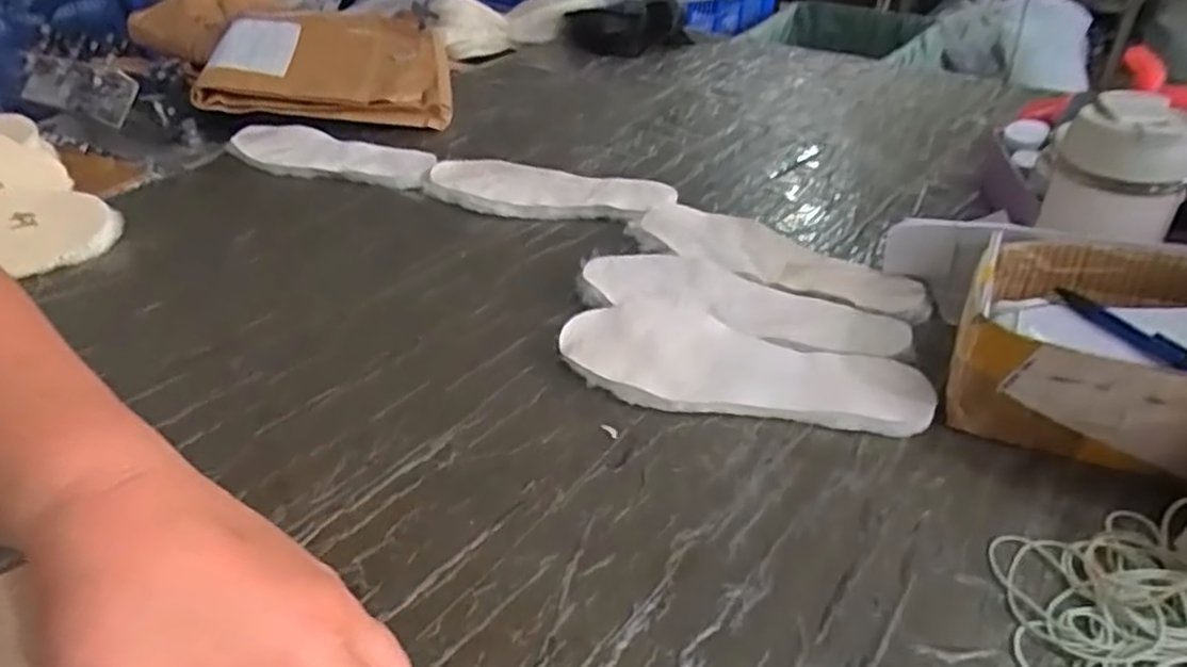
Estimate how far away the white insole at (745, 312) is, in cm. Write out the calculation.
Edges: (583, 269), (912, 337)
True size ≈ 27.1 cm
Apparent size = √((912 − 583)² + (337 − 269)²) = 336 px
Focal length ≈ 740 px
Distance = focal length × true size / apparent size = 740 × 27.1 / 336 = 59.7 cm
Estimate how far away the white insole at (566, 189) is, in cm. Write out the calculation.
Edges: (430, 170), (674, 203)
True size ≈ 26.0 cm
Apparent size = √((674 − 430)² + (203 − 170)²) = 246 px
Distance = focal length × true size / apparent size = 740 × 26.0 / 246 = 78.2 cm
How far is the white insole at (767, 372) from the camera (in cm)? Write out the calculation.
Edges: (559, 334), (935, 410)
True size ≈ 27.9 cm
Apparent size = √((935 − 559)² + (410 − 334)²) = 384 px
Distance = focal length × true size / apparent size = 740 × 27.9 / 384 = 53.8 cm
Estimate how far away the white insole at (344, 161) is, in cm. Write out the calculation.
Edges: (228, 142), (433, 166)
True size ≈ 23.8 cm
Apparent size = √((433 − 228)² + (166 − 142)²) = 206 px
Distance = focal length × true size / apparent size = 740 × 23.8 / 206 = 85.5 cm
